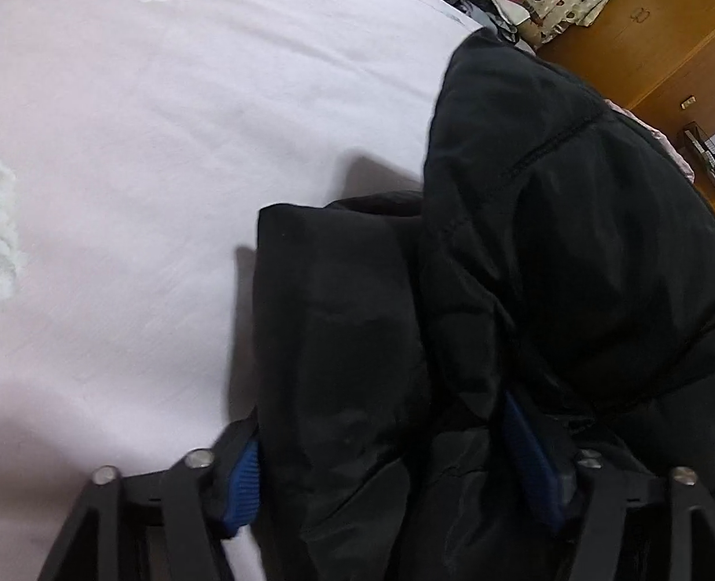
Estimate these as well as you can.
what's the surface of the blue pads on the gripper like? they look ridged, with fine lines running across them.
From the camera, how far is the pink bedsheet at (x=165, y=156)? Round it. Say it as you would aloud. Four inches
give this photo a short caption gripper handling a black padded jacket
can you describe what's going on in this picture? a gripper with blue pads on its fingers is reaching down onto a dark, puffy garment that looks like a jacket. it's lying on a pale, pinkish-white sheet. in the top right corner there's some wooden furniture and a bit of bunched-up fabric.
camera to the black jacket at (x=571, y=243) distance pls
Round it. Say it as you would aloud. Three inches
